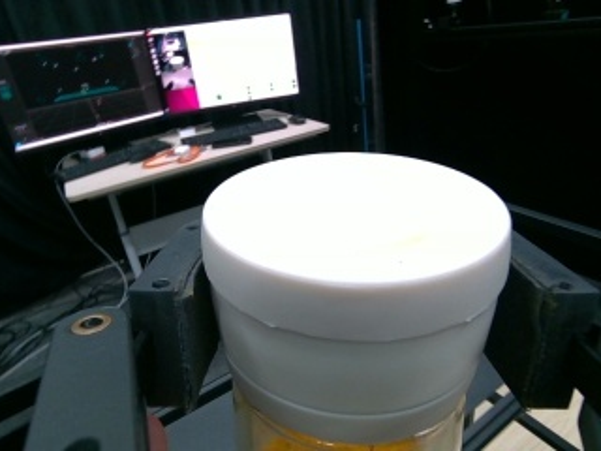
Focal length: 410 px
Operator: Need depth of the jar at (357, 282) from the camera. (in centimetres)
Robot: Approximately 5.7 centimetres.
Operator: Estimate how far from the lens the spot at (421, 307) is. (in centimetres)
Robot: It's 5.8 centimetres away.
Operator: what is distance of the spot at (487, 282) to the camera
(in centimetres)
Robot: It's 6.3 centimetres away.
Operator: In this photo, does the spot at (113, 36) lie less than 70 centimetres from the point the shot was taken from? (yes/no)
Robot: no
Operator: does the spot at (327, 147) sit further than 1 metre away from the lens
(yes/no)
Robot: yes
